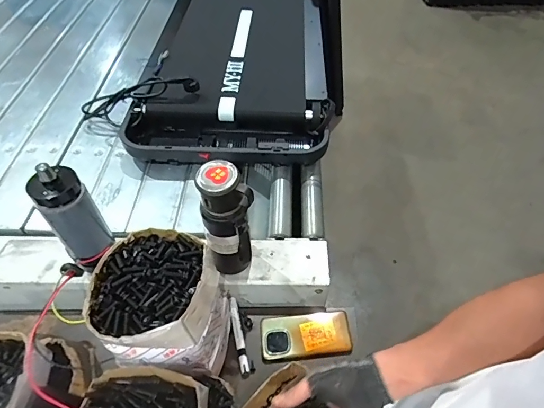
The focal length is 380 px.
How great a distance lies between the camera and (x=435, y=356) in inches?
16.69

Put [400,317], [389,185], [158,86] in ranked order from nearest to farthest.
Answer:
[158,86] → [400,317] → [389,185]

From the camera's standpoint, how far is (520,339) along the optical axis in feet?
1.243

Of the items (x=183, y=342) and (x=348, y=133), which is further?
(x=348, y=133)

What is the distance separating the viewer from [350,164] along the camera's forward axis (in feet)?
6.456

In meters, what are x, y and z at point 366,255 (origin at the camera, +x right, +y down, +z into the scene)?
(0.398, 0.217, 1.566)

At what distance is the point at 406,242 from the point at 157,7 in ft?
4.369

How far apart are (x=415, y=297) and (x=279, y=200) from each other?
0.900 metres

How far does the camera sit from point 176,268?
20.35 inches

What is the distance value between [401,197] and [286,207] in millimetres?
1061

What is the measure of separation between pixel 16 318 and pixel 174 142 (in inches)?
18.54

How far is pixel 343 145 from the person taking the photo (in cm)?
201.0

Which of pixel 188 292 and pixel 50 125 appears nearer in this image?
pixel 188 292

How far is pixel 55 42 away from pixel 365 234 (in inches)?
51.29

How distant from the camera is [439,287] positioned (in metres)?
1.476

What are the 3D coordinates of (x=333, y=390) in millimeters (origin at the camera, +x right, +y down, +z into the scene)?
(76, 227, 456)

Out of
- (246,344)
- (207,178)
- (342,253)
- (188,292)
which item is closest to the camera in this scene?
(188,292)

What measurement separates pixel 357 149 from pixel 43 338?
173.0cm

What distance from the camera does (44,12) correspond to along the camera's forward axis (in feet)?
4.472

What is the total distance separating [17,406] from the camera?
0.540 metres

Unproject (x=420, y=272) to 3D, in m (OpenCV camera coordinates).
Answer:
(0.618, 0.282, 1.526)

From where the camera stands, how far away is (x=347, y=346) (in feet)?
2.268

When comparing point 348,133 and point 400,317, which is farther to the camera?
point 348,133
